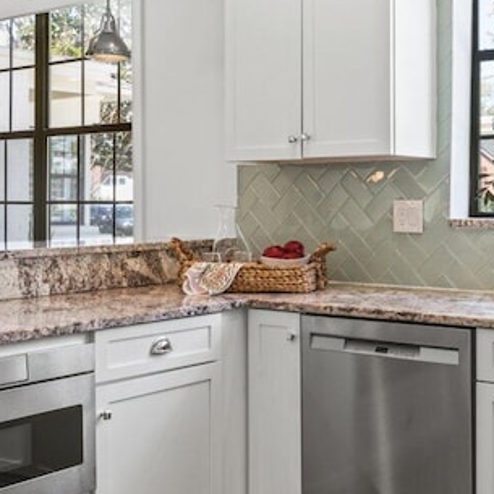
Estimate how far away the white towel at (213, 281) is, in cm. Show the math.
Opposite edges: (182, 276), (236, 276)
Real size ≈ 19.0 cm
Size in the image = 236 − 182 = 54 px
Focal length ≈ 860 px
Depth = focal length × real size / size in the image = 860 × 19.0 / 54 = 302.6 cm
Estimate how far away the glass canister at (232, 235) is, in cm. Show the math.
Opposite edges: (232, 204), (232, 258)
Real size ≈ 22.3 cm
Size in the image = 258 − 204 = 54 px
Depth = focal length × real size / size in the image = 860 × 22.3 / 54 = 355.1 cm
